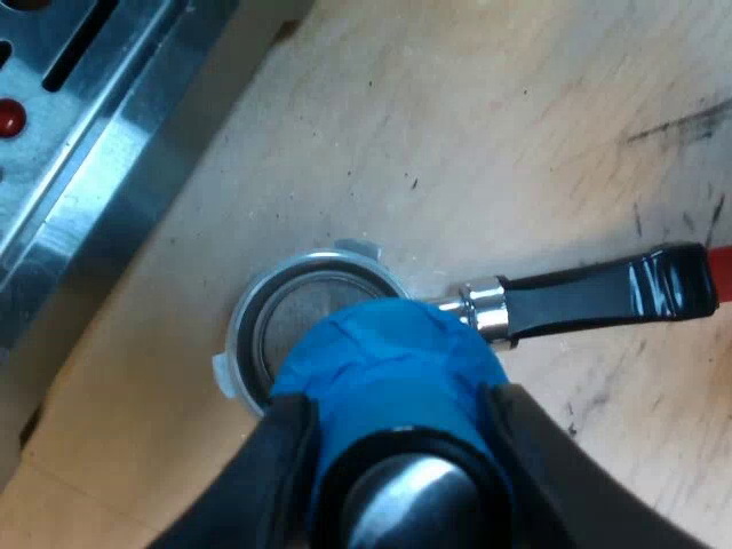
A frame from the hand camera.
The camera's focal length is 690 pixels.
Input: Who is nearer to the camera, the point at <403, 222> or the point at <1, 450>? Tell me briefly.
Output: the point at <1, 450>
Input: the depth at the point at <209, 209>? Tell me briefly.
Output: About 0.244 meters from the camera.
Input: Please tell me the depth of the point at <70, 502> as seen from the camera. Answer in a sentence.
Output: The point at <70, 502> sits about 0.230 meters away.
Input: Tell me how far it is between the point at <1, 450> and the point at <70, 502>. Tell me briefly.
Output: Estimated: 0.038 meters.
